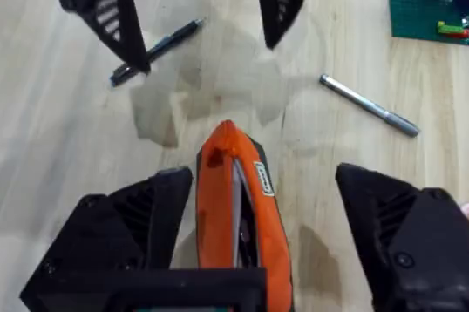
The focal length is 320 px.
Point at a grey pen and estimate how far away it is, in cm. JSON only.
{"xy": [392, 118], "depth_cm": 40.2}
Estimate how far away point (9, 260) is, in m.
0.317
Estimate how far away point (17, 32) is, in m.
0.386
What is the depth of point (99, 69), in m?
0.386
